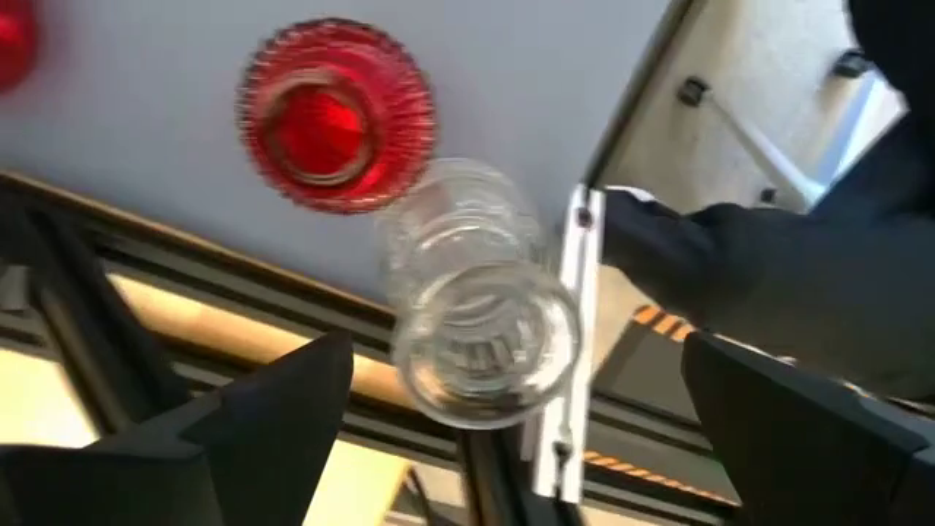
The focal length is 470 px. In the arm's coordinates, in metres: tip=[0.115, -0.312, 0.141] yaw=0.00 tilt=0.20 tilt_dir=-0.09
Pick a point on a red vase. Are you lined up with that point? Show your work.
Red vase: pixel (326, 63)
Going straight down, the gripper lands at: (493, 309)
Error right in the image ~ -0.039 m
Error up in the image ~ 0.063 m
Image right, in the arm's axes = (cos(yaw), sin(yaw)) = (cos(0.00), sin(0.00)) = (1.000, 0.000)
Image up, in the arm's axes = (-sin(yaw), cos(yaw)) = (0.000, 1.000)
Move = error right * image right + error up * image up = -0.039 * (1.000, 0.000) + 0.063 * (0.000, 1.000) = (-0.039, 0.063) m
Target = tip + move = (0.115, -0.312) + (-0.039, 0.063) = (0.076, -0.249) m
Length of the move = sqrt((-0.039)**2 + 0.063**2) = 0.074 m
Lined up (within 0.02 m)? 0.074 >= 0.02, so no
